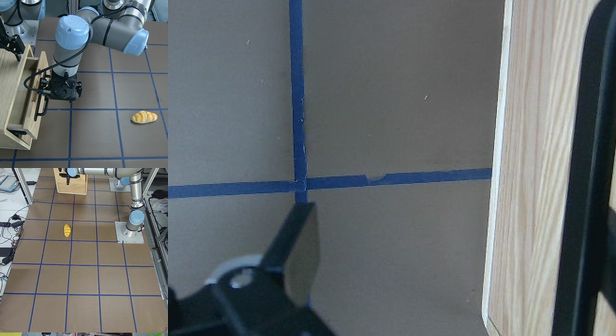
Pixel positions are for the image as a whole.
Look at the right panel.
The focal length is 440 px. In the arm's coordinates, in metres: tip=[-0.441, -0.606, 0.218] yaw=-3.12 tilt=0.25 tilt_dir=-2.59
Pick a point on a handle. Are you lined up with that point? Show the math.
Handle: pixel (597, 167)
Going straight down, the gripper lands at: (382, 135)
Error right in the image ≈ 0.031 m
Error up in the image ≈ 0.025 m, ignoring height (the point only appears below the landing spot because of the viewpoint)
Image right, in the arm's axes = (cos(yaw), sin(yaw)) = (cos(-3.12), sin(-3.12)) = (-1.000, -0.022)
Image up, in the arm's axes = (-sin(yaw), cos(yaw)) = (0.022, -1.000)
Move = error right × image right + error up × image up = 0.031 × (-1.000, -0.022) + 0.025 × (0.022, -1.000) = (-0.030, -0.026) m
Target = tip + move = (-0.441, -0.606) + (-0.030, -0.026) = (-0.471, -0.632) m
Distance to move = √((-0.030)² + (-0.026)²) = 0.040 m
Lined up (within 0.02 m)? 0.040 ≥ 0.02, so no
